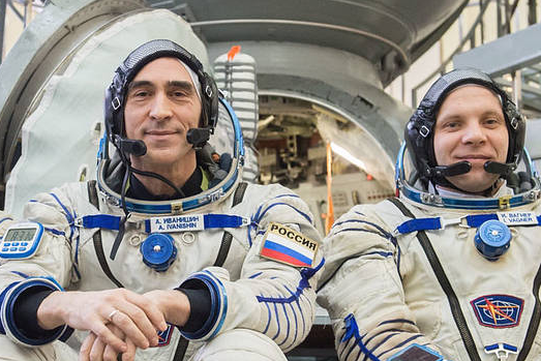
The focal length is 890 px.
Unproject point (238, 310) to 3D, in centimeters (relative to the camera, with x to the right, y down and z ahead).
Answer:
(-6, 22, 152)

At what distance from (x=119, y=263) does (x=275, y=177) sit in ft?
9.11

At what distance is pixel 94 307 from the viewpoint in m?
1.43

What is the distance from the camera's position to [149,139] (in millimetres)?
1870

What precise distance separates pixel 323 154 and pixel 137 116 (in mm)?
2630

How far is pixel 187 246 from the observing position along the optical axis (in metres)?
1.82

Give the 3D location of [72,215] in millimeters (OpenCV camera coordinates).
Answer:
(-420, 75, 1863)

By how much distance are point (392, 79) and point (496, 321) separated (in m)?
3.06

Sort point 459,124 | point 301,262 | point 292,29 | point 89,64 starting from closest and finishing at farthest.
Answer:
point 301,262, point 459,124, point 89,64, point 292,29

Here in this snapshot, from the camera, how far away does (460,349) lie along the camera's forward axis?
186cm

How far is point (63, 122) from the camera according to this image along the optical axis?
3109mm

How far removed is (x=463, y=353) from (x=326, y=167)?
103 inches

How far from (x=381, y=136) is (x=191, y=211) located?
234 cm

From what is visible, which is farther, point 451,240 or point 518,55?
point 518,55

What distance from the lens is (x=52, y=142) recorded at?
10.0ft

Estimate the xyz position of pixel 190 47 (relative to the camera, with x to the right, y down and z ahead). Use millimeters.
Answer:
(-309, -516, 3437)

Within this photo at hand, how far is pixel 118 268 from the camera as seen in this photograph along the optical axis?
1819 millimetres

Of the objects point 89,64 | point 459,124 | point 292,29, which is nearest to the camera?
point 459,124

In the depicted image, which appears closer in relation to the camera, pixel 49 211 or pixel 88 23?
pixel 49 211

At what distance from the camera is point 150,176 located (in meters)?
1.85

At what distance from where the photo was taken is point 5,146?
141 inches

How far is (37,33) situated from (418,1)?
1836 millimetres

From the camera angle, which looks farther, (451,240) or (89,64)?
(89,64)
